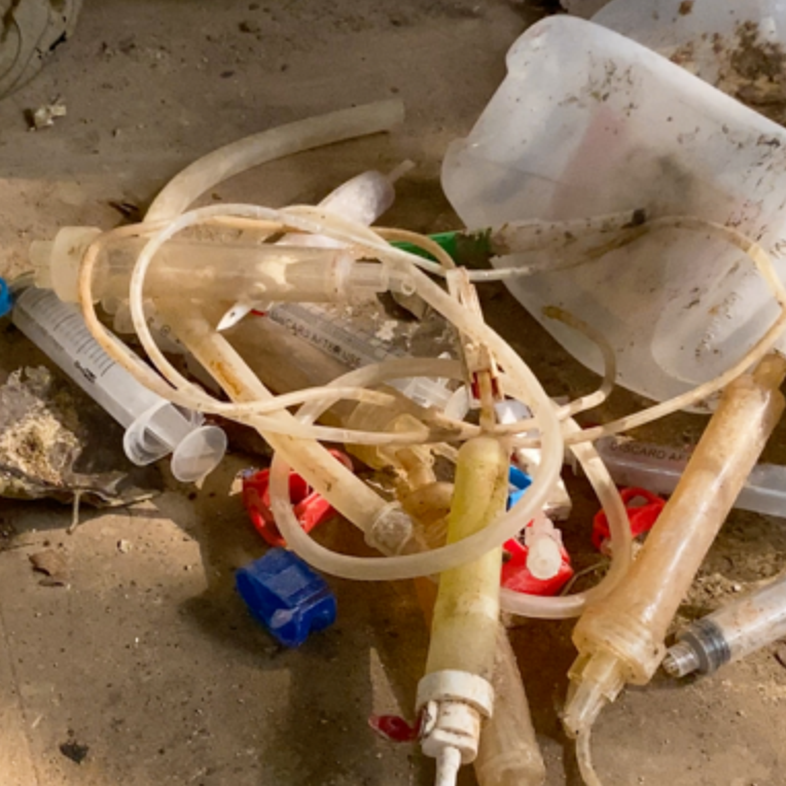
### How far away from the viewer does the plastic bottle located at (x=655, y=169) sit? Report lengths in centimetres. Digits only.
50.0

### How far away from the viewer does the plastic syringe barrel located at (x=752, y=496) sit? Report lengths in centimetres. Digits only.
46.5

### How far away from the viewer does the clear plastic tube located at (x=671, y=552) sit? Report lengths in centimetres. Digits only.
42.8

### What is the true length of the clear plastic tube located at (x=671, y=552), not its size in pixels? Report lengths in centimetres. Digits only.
12.1

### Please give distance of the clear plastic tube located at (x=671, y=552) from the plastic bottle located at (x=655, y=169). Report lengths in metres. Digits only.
0.141

